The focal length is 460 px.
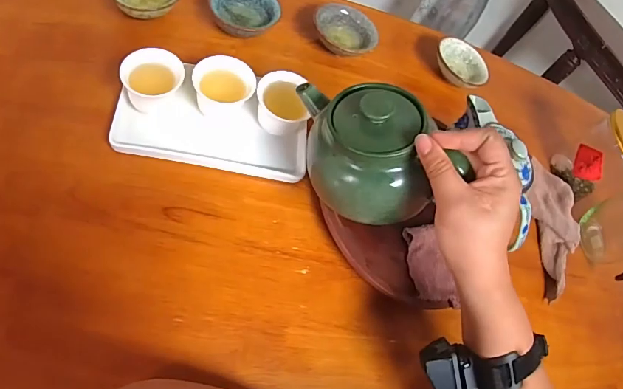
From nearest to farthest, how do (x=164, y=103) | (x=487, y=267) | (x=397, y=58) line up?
(x=487, y=267), (x=164, y=103), (x=397, y=58)

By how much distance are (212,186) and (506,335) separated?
0.31 m

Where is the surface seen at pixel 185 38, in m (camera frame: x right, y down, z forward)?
(-0.148, -0.195, 0.523)

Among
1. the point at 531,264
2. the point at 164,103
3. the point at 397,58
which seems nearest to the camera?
the point at 164,103

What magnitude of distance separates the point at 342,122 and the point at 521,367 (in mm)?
253

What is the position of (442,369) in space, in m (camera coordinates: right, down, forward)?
(0.114, 0.141, 0.349)

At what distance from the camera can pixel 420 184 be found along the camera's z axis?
37.3cm

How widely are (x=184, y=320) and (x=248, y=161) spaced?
0.18m

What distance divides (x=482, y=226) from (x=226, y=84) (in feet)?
0.91

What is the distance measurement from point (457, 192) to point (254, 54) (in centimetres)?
33.1

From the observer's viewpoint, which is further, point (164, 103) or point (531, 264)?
point (531, 264)

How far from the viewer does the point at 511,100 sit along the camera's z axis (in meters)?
0.71

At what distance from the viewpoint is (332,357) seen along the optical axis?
426mm

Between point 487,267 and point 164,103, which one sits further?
point 164,103

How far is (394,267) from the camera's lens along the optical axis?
0.46 meters

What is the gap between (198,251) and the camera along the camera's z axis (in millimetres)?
416

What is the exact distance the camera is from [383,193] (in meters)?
0.37

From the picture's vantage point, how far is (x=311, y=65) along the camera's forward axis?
56.4 cm

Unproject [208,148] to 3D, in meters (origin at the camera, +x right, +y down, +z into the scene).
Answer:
(-0.105, -0.048, 0.458)

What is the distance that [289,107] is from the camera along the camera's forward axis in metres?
0.46

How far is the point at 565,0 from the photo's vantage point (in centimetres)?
103.9

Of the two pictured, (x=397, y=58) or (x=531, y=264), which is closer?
(x=531, y=264)

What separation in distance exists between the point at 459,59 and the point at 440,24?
80.2 cm
